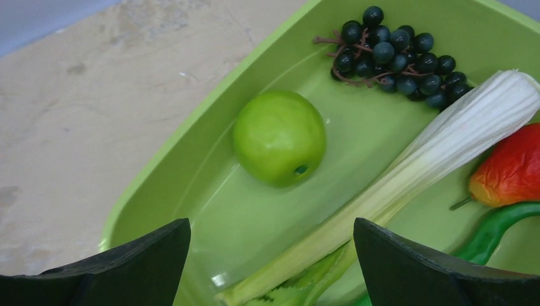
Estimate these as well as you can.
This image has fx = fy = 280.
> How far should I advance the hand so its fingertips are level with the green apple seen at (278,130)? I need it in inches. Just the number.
3.3
